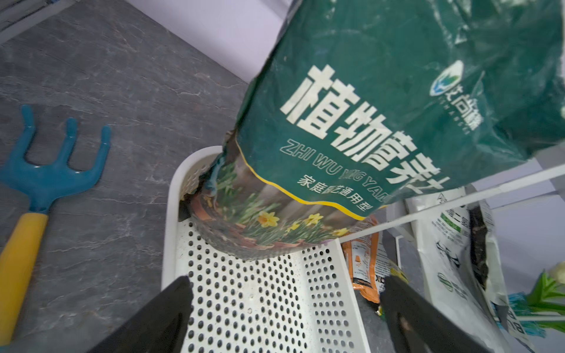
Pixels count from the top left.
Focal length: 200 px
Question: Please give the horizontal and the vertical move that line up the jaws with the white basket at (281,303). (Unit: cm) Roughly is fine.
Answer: The move is 1 cm to the left and 22 cm down.

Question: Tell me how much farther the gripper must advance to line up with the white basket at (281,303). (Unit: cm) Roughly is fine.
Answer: About 13 cm, forward only.

